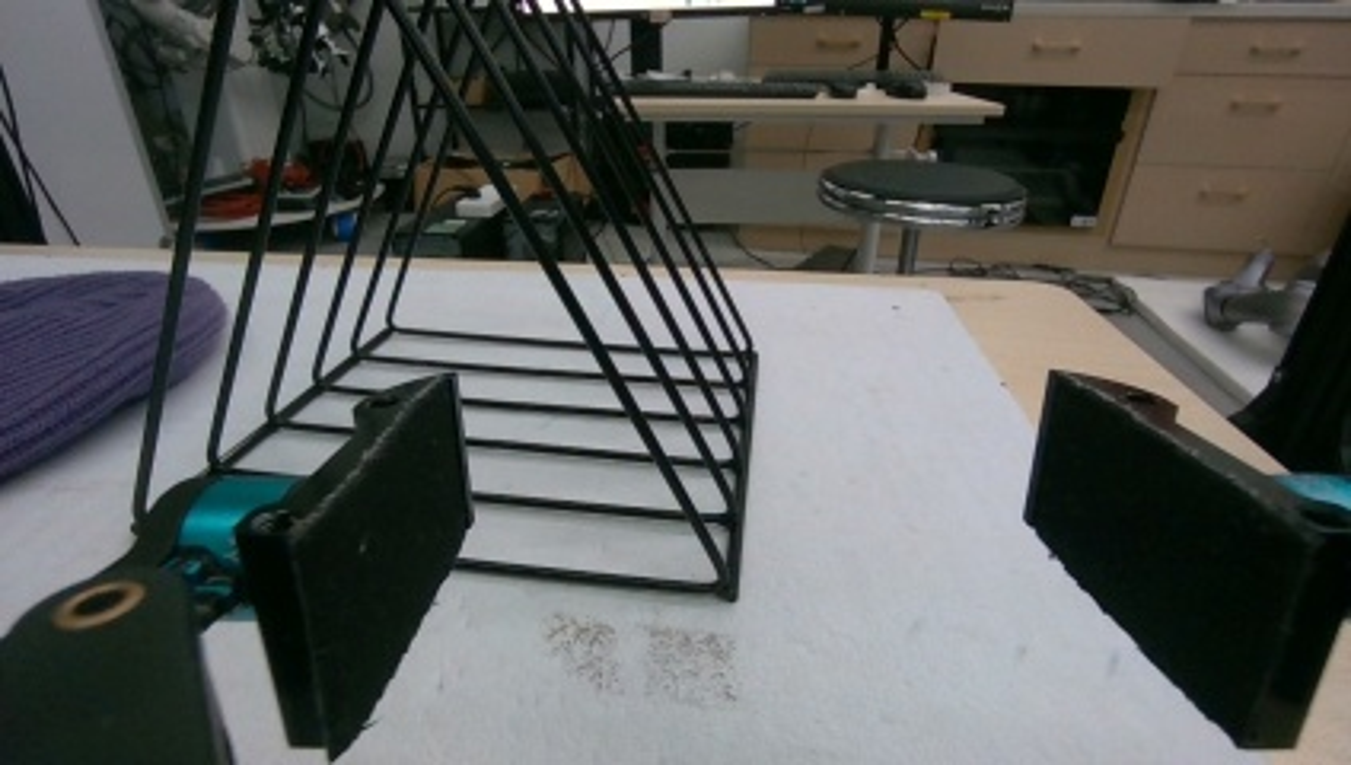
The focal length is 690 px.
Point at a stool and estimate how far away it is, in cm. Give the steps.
Location: (922, 196)
Opposite edges: (858, 216), (1021, 216)
Size in pixels = 1021 - 858 = 163 px
Real size ≈ 23.1 cm
Depth = focal length * real size / size in pixels = 690 * 23.1 / 163 = 97.8 cm
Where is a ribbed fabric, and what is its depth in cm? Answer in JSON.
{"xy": [78, 320], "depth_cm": 32.2}
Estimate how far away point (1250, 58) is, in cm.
203.6
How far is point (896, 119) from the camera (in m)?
1.359
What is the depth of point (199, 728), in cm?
4.3
